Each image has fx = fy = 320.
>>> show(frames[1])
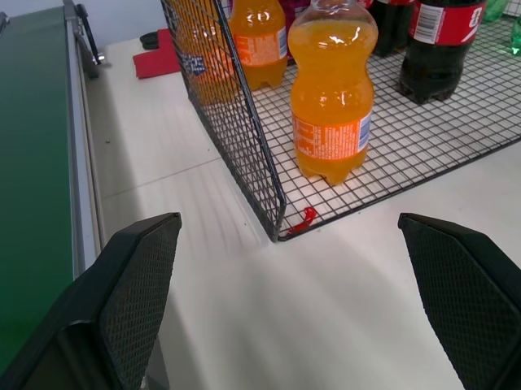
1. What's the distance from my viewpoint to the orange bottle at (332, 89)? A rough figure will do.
Roughly 226 mm.
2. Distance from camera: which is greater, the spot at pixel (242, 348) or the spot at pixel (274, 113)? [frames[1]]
The spot at pixel (274, 113).
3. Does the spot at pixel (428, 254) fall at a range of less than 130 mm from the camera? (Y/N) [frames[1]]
Y.
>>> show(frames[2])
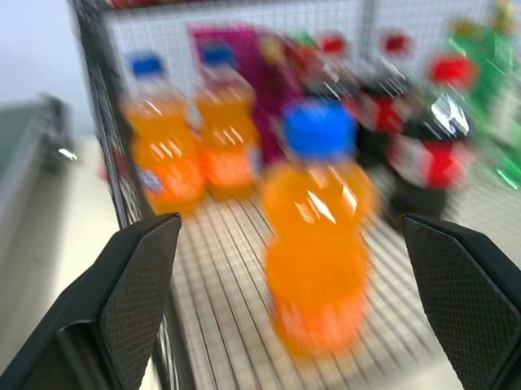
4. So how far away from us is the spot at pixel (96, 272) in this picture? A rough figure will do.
Roughly 65 mm.
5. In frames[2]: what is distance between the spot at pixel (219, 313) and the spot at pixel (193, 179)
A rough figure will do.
Roughly 138 mm.
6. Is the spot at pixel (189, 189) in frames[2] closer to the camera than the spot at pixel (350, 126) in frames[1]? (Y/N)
N.
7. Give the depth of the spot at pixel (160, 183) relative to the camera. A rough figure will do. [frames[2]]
Roughly 318 mm.
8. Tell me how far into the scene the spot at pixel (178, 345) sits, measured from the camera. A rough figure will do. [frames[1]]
Roughly 207 mm.
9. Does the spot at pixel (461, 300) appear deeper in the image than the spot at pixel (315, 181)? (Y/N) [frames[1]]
N.
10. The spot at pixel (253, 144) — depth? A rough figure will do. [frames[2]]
Roughly 338 mm.
